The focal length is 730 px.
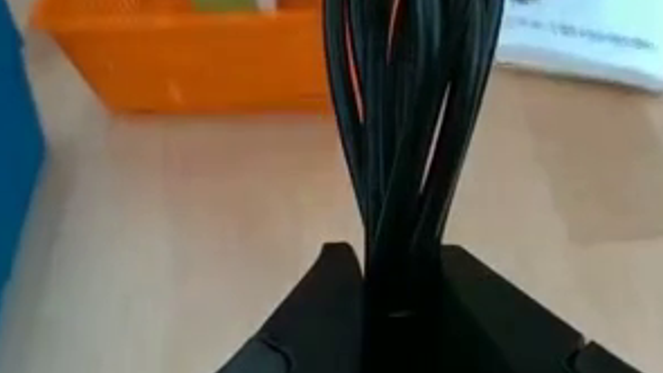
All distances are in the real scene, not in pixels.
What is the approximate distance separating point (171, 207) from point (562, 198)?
0.15 m

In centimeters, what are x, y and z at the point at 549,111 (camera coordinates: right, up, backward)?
(9.0, 3.2, -30.5)

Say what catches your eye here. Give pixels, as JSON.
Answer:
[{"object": "orange bin", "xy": [232, 10]}, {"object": "black coiled cable", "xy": [412, 34]}]

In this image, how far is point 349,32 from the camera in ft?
0.32

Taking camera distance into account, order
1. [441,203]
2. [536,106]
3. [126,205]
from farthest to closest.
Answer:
1. [536,106]
2. [126,205]
3. [441,203]

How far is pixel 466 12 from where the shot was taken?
0.312 feet

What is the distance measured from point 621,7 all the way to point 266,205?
182mm

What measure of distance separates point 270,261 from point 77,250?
7.4 centimetres

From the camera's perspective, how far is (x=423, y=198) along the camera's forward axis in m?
0.10

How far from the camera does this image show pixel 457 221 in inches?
10.63

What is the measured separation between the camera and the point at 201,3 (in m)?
0.34

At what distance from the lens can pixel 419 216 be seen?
9.7 centimetres

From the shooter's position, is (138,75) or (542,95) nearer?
(138,75)

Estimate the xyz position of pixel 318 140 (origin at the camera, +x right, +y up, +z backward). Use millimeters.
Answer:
(-6, 19, -301)

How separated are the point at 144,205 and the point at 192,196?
0.061ft

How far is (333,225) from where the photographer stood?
0.889 feet

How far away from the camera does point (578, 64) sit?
1.010 ft

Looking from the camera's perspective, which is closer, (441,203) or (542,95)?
(441,203)
